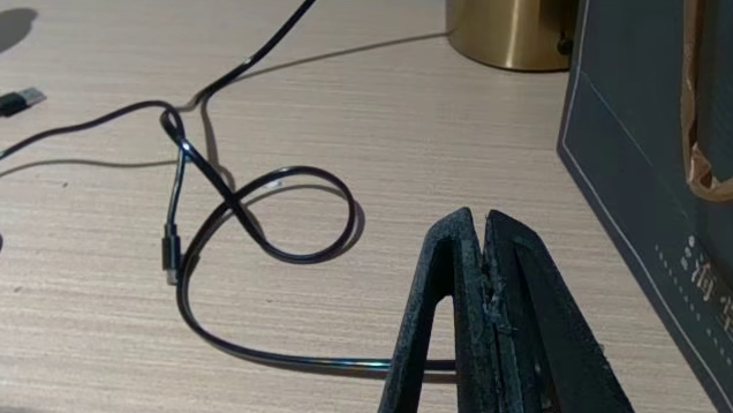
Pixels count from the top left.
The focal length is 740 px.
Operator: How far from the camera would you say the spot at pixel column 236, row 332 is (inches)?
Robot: I'd estimate 12.3 inches.
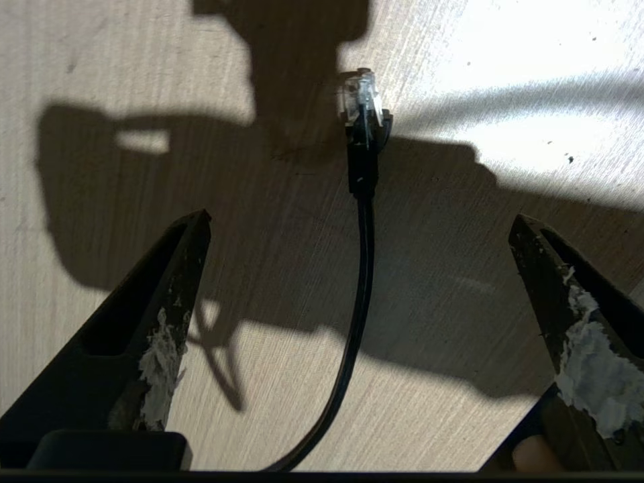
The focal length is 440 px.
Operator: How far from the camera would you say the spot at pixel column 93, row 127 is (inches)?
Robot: I'd estimate 7.5 inches.
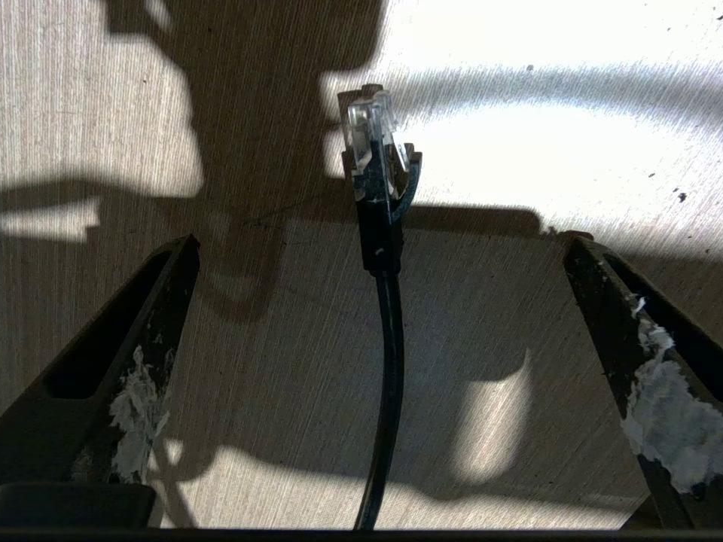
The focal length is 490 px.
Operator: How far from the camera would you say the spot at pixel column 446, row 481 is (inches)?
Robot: I'd estimate 6.9 inches.
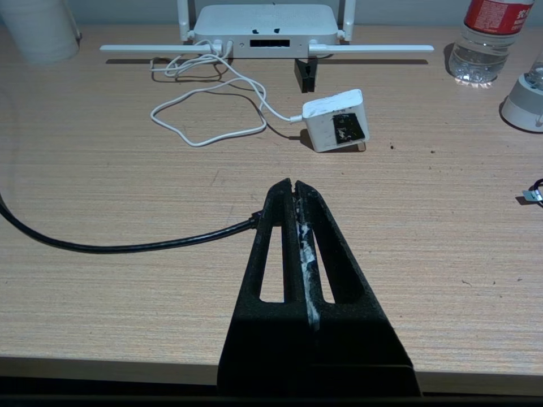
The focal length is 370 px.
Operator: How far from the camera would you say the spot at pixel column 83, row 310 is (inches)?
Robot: I'd estimate 10.3 inches.
